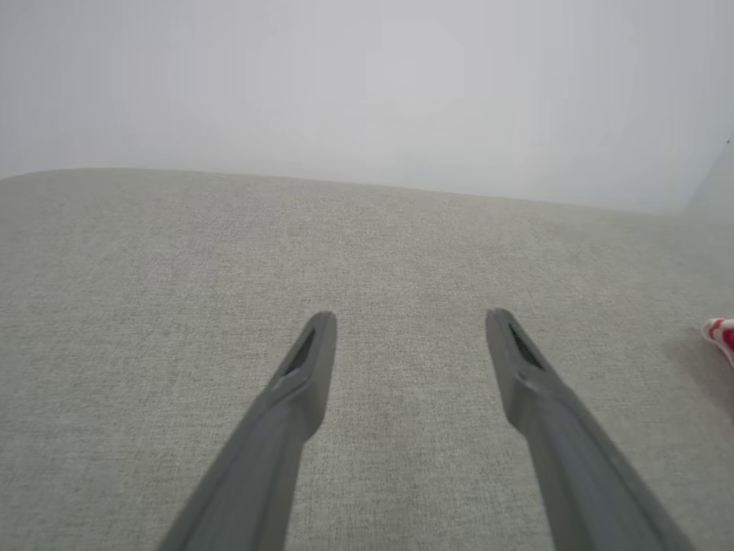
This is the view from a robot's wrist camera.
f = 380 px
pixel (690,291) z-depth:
11.4 in
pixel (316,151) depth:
22.6 in
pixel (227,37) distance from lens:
18.9 in
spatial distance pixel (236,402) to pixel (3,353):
5.1 in
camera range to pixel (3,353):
8.4 in
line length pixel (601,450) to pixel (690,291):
13.0 in
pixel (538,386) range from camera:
2.9 in
